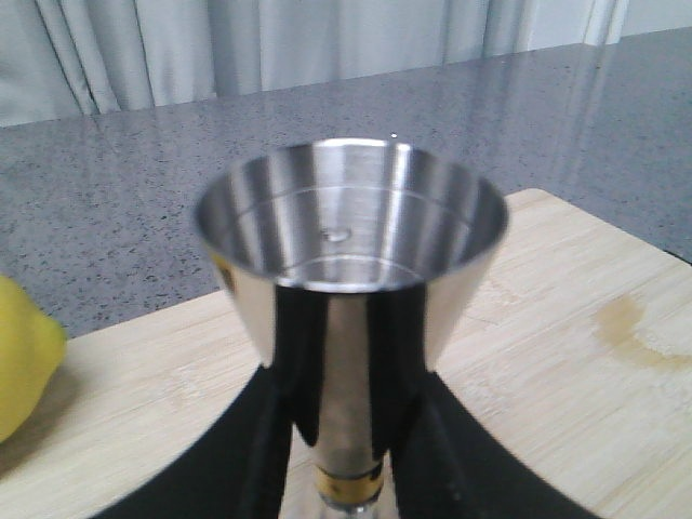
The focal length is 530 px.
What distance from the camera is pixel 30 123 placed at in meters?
0.454

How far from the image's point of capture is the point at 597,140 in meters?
0.463

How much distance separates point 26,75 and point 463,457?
48.3 cm

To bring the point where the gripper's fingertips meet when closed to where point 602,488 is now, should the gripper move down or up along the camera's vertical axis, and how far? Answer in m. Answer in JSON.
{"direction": "down", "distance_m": 0.046}

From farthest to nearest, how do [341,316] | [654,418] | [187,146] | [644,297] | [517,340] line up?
[187,146] > [644,297] > [517,340] > [654,418] > [341,316]

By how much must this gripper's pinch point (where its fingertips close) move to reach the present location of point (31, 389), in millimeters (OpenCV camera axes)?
(-93, 12, 44)

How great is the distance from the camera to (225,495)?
6.4 centimetres

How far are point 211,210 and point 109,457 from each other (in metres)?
0.130

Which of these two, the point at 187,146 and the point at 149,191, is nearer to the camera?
the point at 149,191

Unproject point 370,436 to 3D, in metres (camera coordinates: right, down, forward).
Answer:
(0.004, 0.033, 0.089)

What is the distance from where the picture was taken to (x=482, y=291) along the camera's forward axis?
0.251 metres

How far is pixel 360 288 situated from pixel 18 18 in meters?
0.466

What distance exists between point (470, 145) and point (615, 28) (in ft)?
1.613

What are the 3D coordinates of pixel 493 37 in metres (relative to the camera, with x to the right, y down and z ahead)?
(0.191, -0.260, 0.698)

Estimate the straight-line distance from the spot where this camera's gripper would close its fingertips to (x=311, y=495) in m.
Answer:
0.069

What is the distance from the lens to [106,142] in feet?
1.402

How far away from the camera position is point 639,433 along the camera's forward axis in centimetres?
18.6

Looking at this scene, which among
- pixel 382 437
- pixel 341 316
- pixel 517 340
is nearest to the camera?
pixel 341 316

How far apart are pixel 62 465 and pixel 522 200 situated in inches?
10.60

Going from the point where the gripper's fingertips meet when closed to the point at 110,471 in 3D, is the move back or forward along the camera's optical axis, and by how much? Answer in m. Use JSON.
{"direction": "forward", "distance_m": 0.052}

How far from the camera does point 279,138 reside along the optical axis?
44.5cm

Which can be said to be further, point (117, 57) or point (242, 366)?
point (117, 57)

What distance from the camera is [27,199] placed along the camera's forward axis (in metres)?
0.346

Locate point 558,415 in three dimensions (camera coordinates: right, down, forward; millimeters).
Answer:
(75, 63, 191)

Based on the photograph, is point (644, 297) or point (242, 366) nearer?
point (242, 366)

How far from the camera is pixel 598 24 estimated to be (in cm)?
76.2
